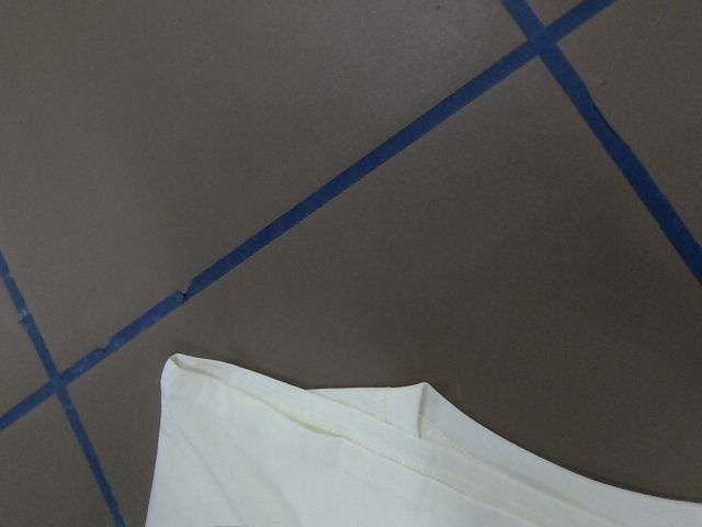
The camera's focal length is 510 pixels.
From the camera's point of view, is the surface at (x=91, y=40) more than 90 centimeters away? nope
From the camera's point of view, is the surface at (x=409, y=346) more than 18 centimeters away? yep
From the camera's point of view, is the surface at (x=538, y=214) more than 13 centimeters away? yep
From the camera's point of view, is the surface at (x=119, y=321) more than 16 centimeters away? yep
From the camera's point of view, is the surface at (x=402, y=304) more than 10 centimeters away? yep
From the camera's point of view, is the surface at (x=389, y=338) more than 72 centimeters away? nope
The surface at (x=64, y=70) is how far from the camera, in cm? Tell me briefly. About 37.1 centimeters from the camera.
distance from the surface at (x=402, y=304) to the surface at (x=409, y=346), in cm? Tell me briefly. Around 2.4 centimeters, point to point.
